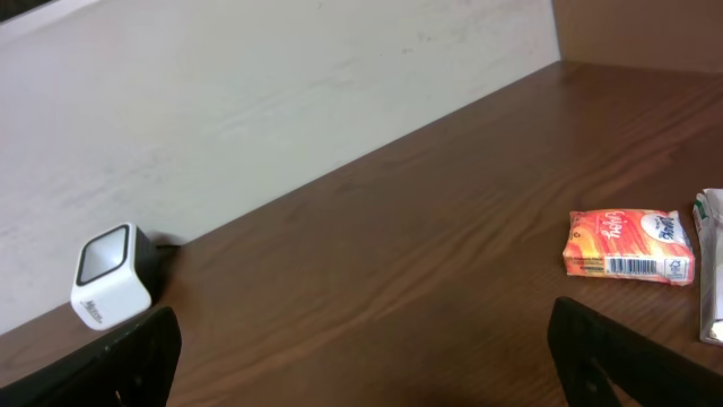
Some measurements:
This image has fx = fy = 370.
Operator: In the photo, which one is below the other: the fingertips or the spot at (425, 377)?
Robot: The spot at (425, 377).
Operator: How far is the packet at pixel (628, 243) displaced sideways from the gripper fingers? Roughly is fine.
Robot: 7 inches to the right.
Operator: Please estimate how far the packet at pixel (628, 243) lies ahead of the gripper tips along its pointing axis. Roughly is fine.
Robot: 6 inches.
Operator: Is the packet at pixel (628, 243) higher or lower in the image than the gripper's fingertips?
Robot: Higher.
